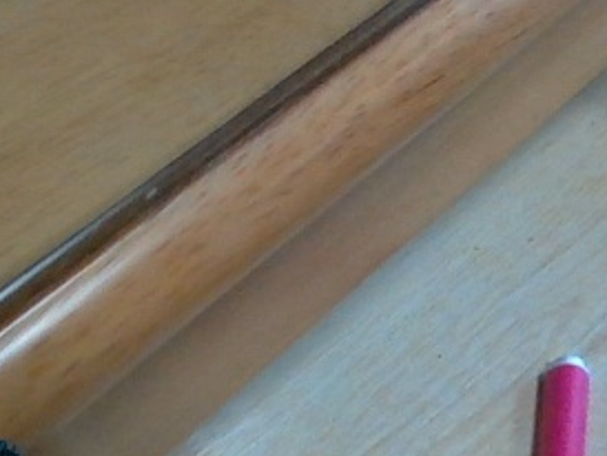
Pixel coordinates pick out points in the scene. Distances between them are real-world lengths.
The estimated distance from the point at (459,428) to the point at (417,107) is nineteen centimetres.
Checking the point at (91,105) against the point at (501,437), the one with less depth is the point at (91,105).
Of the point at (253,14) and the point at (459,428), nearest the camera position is the point at (253,14).
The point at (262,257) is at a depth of fifteen centimetres.
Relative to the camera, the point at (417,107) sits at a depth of sixteen centimetres.
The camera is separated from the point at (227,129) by fourteen centimetres.
